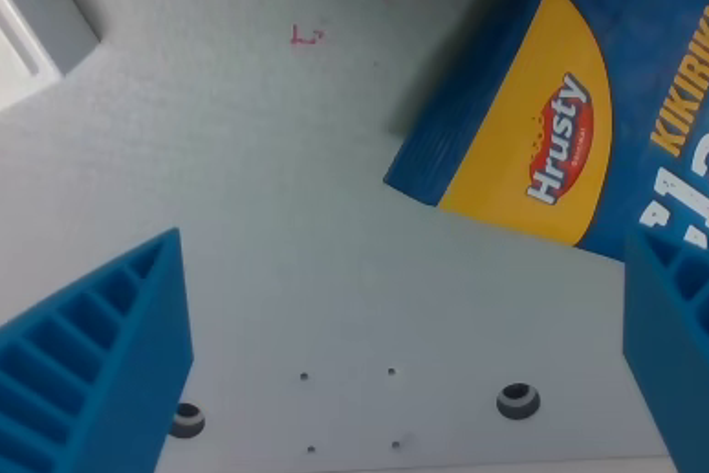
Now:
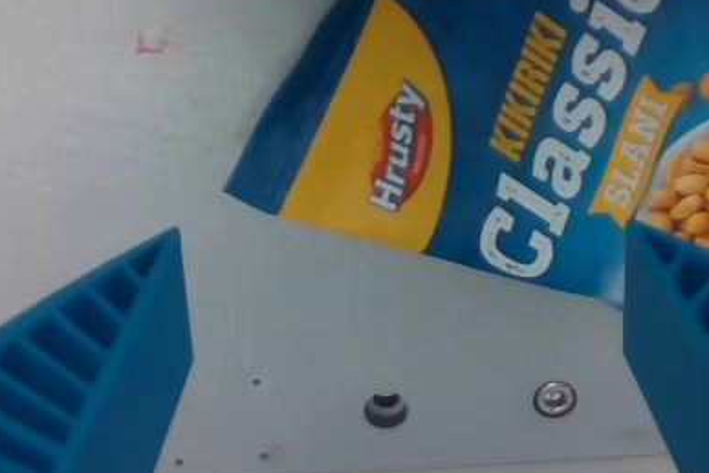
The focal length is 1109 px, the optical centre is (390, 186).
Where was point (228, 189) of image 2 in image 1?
[388, 180]
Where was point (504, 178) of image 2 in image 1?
[662, 173]
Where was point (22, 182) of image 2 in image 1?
[173, 171]
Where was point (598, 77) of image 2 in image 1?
out of view
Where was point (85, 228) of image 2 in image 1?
[231, 217]
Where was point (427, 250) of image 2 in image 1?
[581, 244]
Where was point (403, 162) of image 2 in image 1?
[563, 155]
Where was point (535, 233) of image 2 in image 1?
[691, 228]
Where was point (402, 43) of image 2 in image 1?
[567, 37]
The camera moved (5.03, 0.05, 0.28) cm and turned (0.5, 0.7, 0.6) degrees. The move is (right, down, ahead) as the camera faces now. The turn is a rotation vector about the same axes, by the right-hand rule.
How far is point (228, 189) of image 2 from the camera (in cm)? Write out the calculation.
Same point in image 1: (388, 180)
Lens distortion: small
Corrected for the turn = (388, 180) rotated by (-0.5, -0.7, -0.6) degrees = (374, 190)
Parallax in x = 374 - 228 = 146 px
Pixels from centre = 374 - 390 = -16 px
Depth = (focal length * move right - pixels from centre * move ahead) / parallax = (1109 * 5.03 - (-16) * 0.28) / 146 = (5578.27 - (-4.48)) / 146 = 5582.75 / 146 = 38.2 cm
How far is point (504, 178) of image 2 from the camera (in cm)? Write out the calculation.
Same point in image 1: (662, 173)
Lens distortion: small
Corrected for the turn = (662, 173) rotated by (-0.5, -0.7, -0.6) degrees = (648, 180)
Parallax in x = 648 - 504 = 144 px
Pixels from centre = 648 - 390 = 258 px
Depth = (focal length * move right - pixels from centre * move ahead) / parallax = (1109 * 5.03 - 258 * 0.28) / 144 = (5578.27 - 72.24) / 144 = 5506.03 / 144 = 38.2 cm
